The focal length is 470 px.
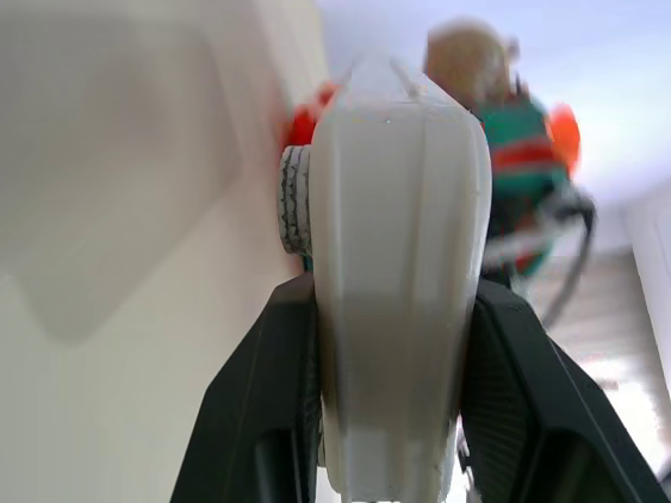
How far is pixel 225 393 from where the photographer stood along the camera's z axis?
6.5 cm

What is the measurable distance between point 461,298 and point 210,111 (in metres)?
0.20

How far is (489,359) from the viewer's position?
0.07 meters

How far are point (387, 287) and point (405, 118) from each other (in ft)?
0.08

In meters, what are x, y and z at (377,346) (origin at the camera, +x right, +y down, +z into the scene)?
(0.007, 0.015, 0.075)

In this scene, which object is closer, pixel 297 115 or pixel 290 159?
pixel 290 159

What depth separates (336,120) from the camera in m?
0.07

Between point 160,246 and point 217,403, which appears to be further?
point 160,246

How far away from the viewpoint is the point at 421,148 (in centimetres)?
6.9

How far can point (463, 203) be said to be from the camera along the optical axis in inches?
2.72

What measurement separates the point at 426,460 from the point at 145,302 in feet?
0.40

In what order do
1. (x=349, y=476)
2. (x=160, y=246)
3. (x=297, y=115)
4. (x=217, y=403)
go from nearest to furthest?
1. (x=217, y=403)
2. (x=349, y=476)
3. (x=160, y=246)
4. (x=297, y=115)

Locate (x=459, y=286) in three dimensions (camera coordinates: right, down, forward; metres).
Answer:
(0.019, 0.005, 0.071)

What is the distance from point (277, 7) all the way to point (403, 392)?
357 millimetres

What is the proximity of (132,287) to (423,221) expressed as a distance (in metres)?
0.13

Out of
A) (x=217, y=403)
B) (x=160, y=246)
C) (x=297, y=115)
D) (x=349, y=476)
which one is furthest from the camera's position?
(x=297, y=115)

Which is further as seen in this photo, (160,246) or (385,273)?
(160,246)

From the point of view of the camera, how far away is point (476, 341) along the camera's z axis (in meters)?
0.07

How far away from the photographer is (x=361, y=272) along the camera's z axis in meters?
0.07

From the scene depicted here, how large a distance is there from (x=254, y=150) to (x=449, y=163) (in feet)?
0.75

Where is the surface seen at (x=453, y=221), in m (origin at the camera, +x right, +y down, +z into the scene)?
(0.018, -0.005, 0.069)

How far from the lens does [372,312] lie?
0.07 meters

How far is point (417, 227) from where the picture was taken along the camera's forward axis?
7.0 cm
